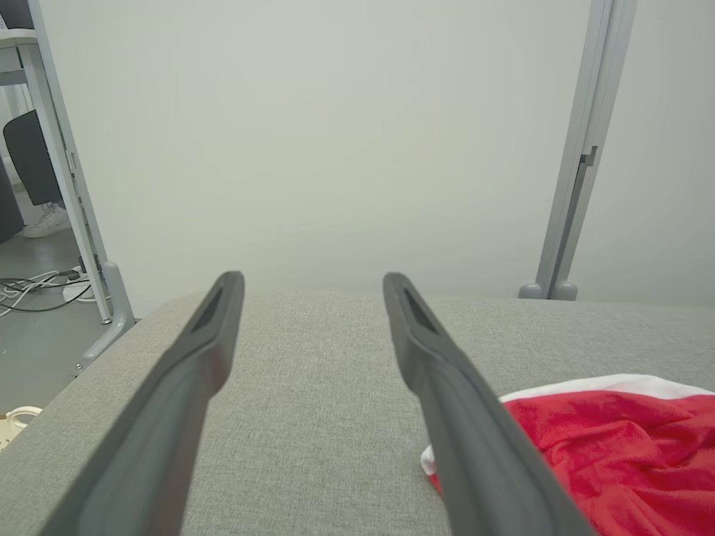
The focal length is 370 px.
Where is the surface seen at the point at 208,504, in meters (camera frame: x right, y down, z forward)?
(-0.094, 0.150, 0.224)

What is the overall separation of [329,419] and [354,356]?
0.256 feet

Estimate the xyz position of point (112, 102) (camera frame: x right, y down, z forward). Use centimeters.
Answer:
(-48.7, -33.2, 66.6)

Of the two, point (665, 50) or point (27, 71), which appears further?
point (27, 71)

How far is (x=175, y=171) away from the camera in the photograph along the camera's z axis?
0.72 metres

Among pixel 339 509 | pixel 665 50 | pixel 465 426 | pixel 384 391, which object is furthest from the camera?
pixel 665 50

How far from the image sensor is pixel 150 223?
77.6 centimetres

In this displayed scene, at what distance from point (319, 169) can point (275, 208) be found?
0.12 meters

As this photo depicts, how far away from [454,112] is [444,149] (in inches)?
2.42

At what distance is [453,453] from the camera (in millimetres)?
65

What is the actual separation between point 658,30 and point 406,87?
1.255 feet

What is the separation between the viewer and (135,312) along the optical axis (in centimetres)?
89.2

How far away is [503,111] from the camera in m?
0.61

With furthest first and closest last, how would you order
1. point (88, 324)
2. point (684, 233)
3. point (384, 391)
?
point (88, 324), point (684, 233), point (384, 391)

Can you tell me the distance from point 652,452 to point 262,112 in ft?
2.23

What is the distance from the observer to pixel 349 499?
23.0 cm

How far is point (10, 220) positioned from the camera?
5.161 ft

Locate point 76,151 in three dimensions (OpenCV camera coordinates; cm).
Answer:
(-61.0, -25.4, 72.1)

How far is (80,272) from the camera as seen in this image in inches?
48.53

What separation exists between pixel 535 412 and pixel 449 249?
0.50 m

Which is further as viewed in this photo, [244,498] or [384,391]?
[384,391]

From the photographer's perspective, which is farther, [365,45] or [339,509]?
[365,45]

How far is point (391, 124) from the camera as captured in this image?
63.8cm
